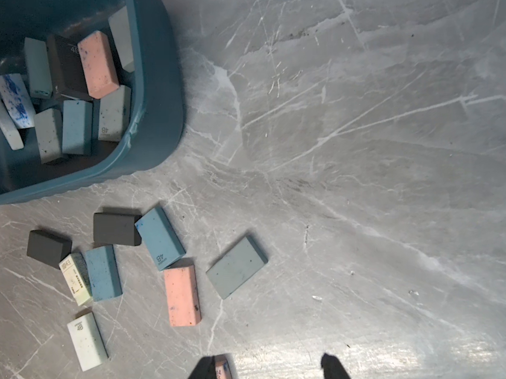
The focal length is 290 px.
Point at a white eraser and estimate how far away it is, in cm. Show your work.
Location: (83, 329)
Opposite edges: (79, 318), (95, 365)
Apparent size = sqrt((95 - 79)^2 + (365 - 318)^2) = 50 px
Real size: about 4.3 cm
Depth = focal length * real size / apparent size = 290 * 4.3 / 50 = 24.9 cm
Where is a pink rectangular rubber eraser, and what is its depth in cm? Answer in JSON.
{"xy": [95, 47], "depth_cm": 23.4}
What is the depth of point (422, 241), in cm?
19.0
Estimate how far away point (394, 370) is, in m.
0.197
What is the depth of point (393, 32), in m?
0.193
